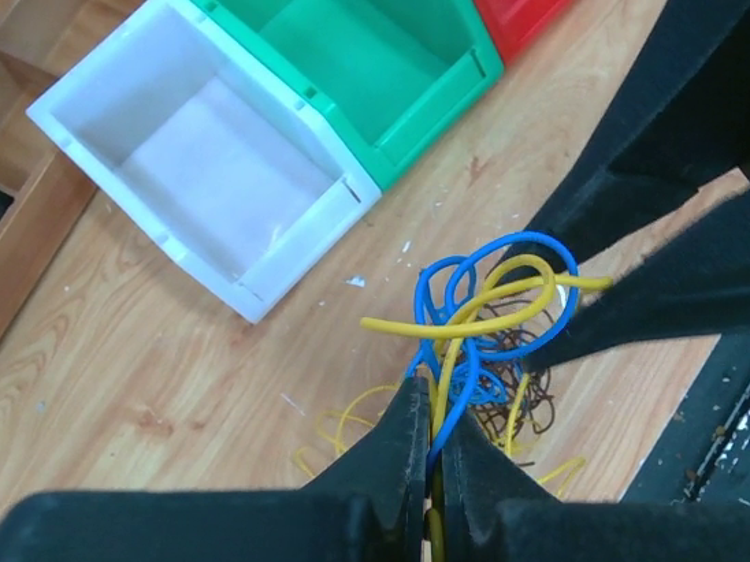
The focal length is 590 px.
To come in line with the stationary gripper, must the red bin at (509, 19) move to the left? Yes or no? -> Yes
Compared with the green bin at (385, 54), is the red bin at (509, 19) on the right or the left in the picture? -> right
